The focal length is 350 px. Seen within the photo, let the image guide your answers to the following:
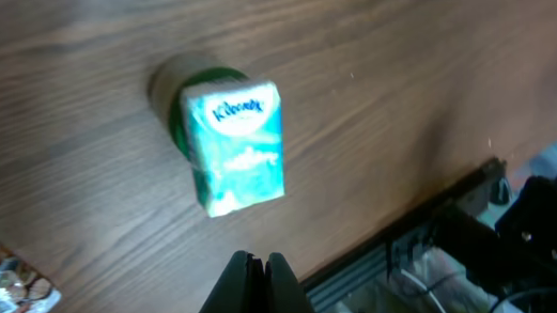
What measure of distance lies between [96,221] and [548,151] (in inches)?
29.63

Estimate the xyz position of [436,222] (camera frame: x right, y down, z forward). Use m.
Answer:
(0.219, 0.092, 0.499)

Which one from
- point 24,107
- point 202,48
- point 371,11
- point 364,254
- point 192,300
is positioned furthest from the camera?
point 364,254

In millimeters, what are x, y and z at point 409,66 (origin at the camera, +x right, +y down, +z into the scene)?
(146, -101, 394)

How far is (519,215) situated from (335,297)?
0.267 meters

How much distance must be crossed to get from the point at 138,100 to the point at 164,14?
0.222ft

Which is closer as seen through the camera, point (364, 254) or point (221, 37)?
point (221, 37)

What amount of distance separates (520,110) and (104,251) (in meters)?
0.603

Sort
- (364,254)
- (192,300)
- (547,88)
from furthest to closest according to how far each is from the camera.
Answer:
(547,88), (364,254), (192,300)

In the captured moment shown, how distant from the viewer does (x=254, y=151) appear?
198 millimetres

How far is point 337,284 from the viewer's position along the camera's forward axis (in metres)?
0.466

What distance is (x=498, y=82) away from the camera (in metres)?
0.494

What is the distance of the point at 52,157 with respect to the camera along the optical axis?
0.246 meters

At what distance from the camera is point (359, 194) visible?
444 millimetres

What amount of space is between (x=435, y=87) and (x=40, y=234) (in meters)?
0.440

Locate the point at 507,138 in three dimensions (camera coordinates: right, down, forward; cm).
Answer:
(36.0, -2.9, 56.8)

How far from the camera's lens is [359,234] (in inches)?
18.83

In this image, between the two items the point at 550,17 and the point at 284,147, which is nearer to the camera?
the point at 284,147

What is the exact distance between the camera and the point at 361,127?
0.396 metres

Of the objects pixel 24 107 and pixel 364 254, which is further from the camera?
pixel 364 254

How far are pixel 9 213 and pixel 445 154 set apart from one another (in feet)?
1.652

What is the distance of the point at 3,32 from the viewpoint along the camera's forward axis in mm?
202

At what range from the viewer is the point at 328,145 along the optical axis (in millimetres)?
382
